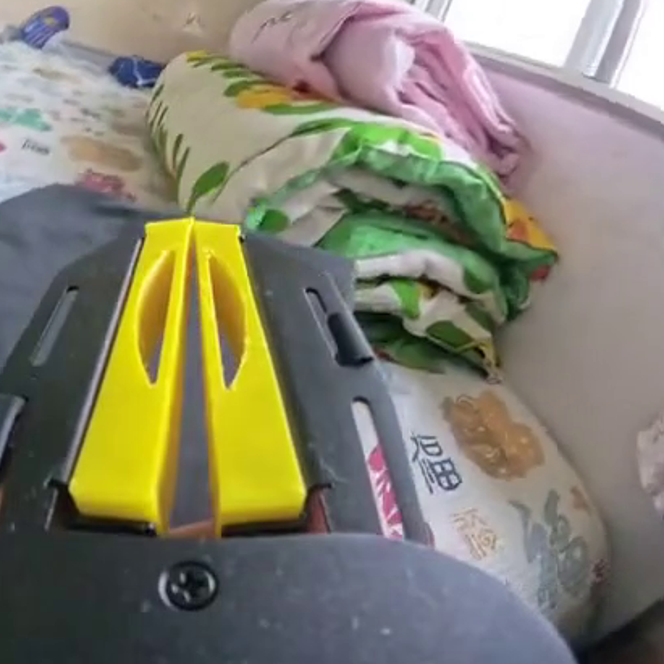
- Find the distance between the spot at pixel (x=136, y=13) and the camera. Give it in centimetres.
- The camera is 155.7 centimetres from the spot at pixel (x=136, y=13).
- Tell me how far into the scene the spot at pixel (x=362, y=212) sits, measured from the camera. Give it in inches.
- I'd estimate 26.1 inches.
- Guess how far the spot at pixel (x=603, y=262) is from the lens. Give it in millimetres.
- 834 millimetres or so.
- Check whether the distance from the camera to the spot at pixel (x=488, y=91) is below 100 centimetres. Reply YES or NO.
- YES
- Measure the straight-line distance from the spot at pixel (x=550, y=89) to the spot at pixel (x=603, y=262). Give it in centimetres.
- Looks like 42.4 centimetres.
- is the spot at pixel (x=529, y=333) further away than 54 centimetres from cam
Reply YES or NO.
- YES
